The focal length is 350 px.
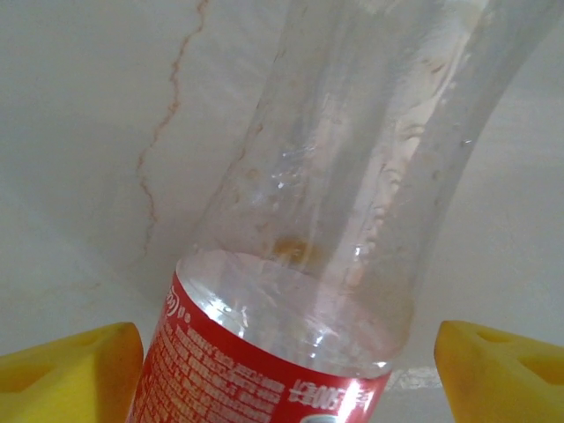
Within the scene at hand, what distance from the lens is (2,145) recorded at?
11.7 centimetres

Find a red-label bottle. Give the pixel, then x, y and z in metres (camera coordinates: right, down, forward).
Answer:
(308, 221), at (0.009, 0.004, 0.116)

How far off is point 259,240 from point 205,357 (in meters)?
0.055

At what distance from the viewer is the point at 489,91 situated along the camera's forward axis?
119 millimetres

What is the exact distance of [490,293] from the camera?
13.1 cm

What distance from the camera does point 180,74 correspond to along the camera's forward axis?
11.5 cm

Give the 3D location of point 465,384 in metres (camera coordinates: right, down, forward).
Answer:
(0.043, 0.041, 0.081)

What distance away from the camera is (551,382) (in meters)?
0.072

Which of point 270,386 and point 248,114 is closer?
point 270,386

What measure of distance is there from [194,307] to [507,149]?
0.119 m

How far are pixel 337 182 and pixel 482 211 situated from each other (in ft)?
0.182

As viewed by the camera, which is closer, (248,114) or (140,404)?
(140,404)

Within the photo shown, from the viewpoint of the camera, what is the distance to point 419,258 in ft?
0.418

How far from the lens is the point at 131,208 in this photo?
122 mm

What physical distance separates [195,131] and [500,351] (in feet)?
0.346

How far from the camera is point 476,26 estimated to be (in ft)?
0.378

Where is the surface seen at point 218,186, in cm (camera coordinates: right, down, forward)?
(-2.3, -0.9, 12.1)

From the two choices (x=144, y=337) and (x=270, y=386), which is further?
(x=144, y=337)
